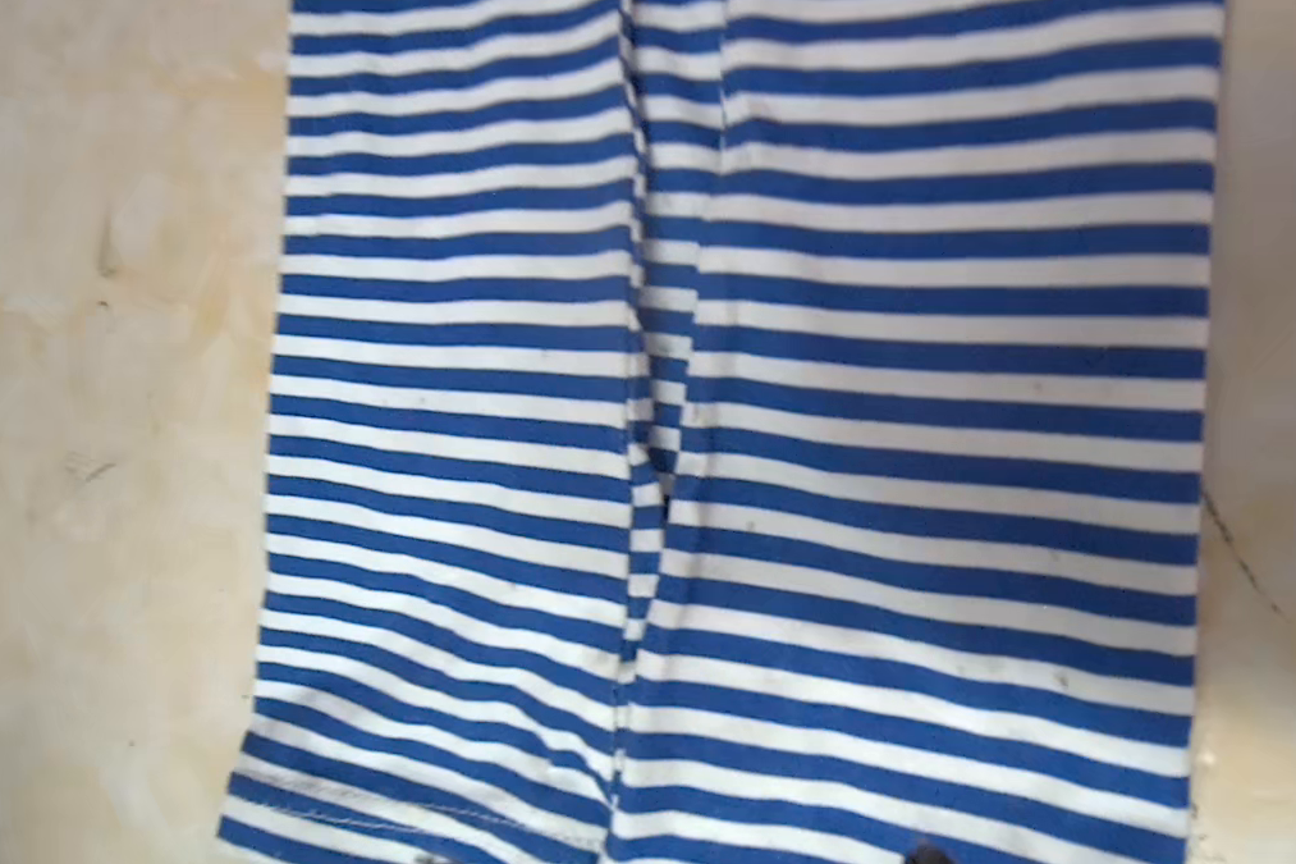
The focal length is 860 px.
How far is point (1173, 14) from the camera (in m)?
0.147
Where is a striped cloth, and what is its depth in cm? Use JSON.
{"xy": [750, 132], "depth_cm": 17.6}
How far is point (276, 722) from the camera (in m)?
0.227
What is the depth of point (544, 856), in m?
0.195
